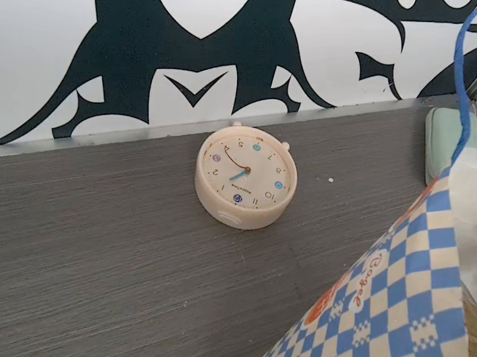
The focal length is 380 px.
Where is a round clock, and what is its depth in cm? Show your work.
Position in the image: (245, 168)
Endpoints: (197, 161), (293, 194)
Size in the image = sqrt((293 - 197)^2 + (194 - 161)^2) = 102 px
Actual size: about 12.2 cm
Depth = focal length * actual size / size in the image = 380 * 12.2 / 102 = 45.5 cm
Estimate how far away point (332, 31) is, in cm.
52.3
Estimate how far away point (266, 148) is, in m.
0.494
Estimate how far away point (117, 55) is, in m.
0.430
